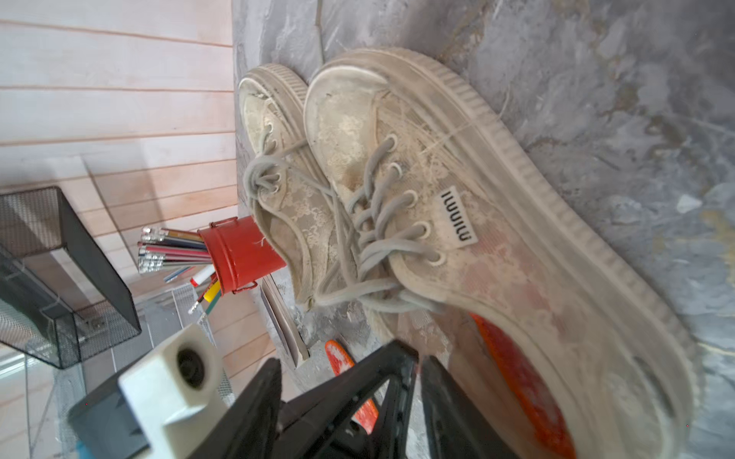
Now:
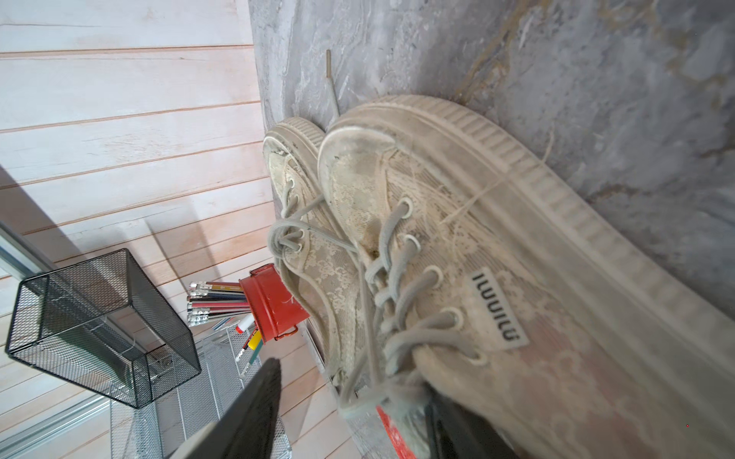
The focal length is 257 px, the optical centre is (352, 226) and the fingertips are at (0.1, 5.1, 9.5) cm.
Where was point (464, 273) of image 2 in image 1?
[435, 194]
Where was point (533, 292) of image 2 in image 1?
[485, 206]
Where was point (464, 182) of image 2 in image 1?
[443, 122]
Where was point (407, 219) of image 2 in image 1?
[392, 152]
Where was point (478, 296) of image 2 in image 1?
[444, 210]
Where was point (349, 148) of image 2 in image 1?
[343, 87]
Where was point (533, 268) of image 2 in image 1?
[487, 189]
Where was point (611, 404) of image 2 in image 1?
[526, 275]
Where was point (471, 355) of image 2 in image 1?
[434, 258]
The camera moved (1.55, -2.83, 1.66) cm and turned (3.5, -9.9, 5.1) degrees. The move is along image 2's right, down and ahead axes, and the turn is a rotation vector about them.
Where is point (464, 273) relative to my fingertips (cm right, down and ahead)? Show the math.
Same point in image 1: (435, 194)
Lens distortion: small, but non-square pixels can throw off triangulation
Estimated depth ≈ 9.6 cm
Right of the camera ≈ 4.2 cm
Down from the camera ≈ 1.6 cm
From the fingertips = (right, down, depth) - fingertips = (4.2, 1.6, 9.6) - (0.1, 5.1, 9.5) = (4.1, -3.5, 0.1) cm
Would the fingertips close on that exact spot? no
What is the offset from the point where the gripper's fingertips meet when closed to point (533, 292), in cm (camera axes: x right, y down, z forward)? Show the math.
Same point in image 1: (485, 206)
Lens distortion: small
With the camera's turn undone = (485, 206) rotated by (-3.5, 9.9, -5.1) degrees = (545, 205)
Disparity in y = 205 - 292 = -87 px
Pixels from centre = 205 - 226 = -21 px
Depth = (focal length × move down - pixels from centre × move ahead) / disparity = (257 × (-2.83) - (-21) × 1.66) / (-87) = (-727.31 - (-34.86)) / (-87) = -692.45 / (-87) = 8.0 cm
Right of the camera = (x - centre x) × depth / focal length = (533 - 352) × 8.0 / 257 = 5.6 cm
Down from the camera = (y - centre y) × depth / focal length = (292 - 226) × 8.0 / 257 = 2.1 cm
From the fingertips = (right, down, depth) - fingertips = (5.6, 2.1, 8.0) - (0.1, 5.1, 9.5) = (5.5, -3.0, -1.5) cm
Would the fingertips close on that exact spot? no
